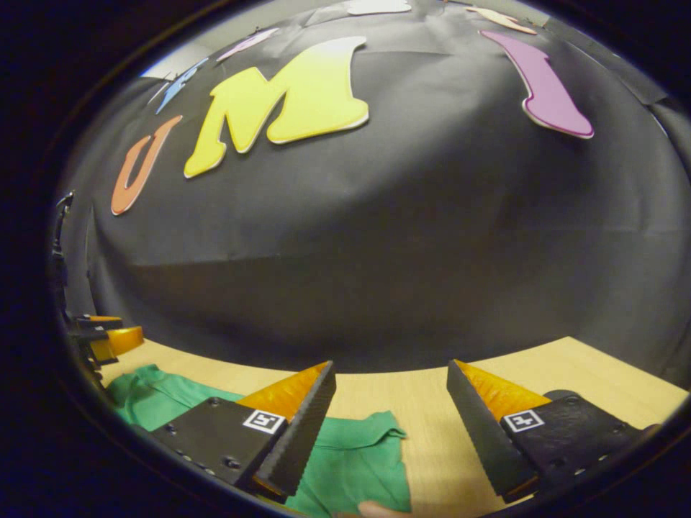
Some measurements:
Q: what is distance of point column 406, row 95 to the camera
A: roughly 21.0 centimetres
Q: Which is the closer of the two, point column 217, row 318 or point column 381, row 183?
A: point column 381, row 183
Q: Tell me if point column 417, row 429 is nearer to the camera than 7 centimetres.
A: no
